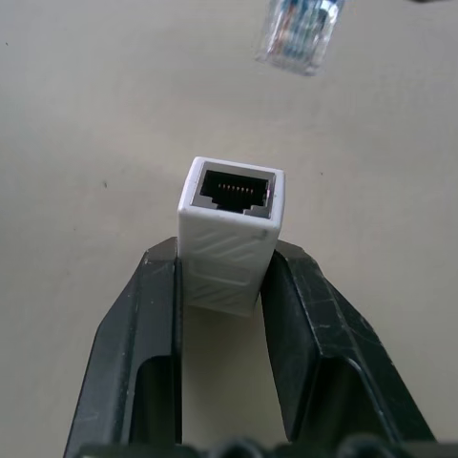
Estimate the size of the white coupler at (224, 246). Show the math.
Physical size ≈ 3.7 cm
Edge pixels: (214, 310), (238, 163)
Apparent size = √((238 − 214)² + (310 − 163)²) = 149 px
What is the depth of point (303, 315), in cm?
6.6
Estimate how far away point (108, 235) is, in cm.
11.0
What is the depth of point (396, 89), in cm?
14.3
